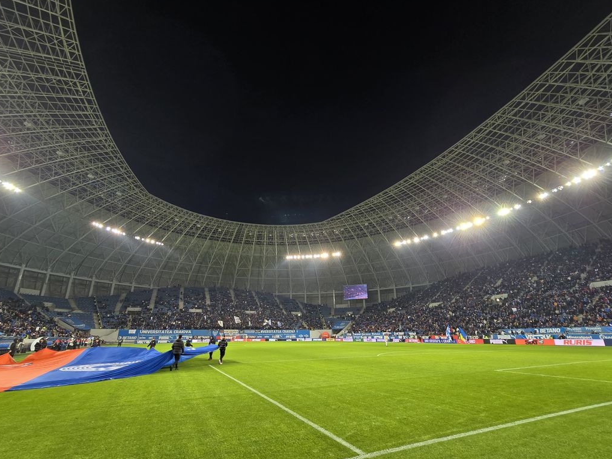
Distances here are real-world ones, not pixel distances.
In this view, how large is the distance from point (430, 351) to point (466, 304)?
26.7 m

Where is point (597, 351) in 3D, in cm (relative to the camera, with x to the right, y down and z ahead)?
(2007, 845, 2096)

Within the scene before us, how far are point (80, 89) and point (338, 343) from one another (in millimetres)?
39416

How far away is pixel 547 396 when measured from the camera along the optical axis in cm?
760

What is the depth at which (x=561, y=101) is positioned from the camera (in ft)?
87.9

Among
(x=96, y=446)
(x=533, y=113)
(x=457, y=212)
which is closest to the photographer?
(x=96, y=446)

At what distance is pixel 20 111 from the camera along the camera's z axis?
84.6 feet

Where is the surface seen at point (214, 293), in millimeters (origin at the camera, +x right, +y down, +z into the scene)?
(-19665, 13772, 64863)

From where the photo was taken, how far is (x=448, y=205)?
1822 inches

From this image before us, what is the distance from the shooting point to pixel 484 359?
664 inches

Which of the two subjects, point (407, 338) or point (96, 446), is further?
point (407, 338)

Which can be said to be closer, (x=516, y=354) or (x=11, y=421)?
(x=11, y=421)

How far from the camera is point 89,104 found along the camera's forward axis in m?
26.8

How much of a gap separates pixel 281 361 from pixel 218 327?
39023 mm

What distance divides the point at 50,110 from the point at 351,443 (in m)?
34.7

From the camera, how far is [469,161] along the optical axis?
122 ft

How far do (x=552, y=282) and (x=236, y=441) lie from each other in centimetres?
4766

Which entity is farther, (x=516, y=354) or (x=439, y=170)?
(x=439, y=170)

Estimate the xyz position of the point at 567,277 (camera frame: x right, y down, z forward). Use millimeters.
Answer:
(32843, 6118, 38285)

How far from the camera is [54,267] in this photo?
47.5 m

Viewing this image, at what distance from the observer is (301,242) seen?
64332 mm

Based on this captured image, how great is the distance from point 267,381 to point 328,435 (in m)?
6.39

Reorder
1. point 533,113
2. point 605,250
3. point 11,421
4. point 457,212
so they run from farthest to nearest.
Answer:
point 457,212, point 605,250, point 533,113, point 11,421
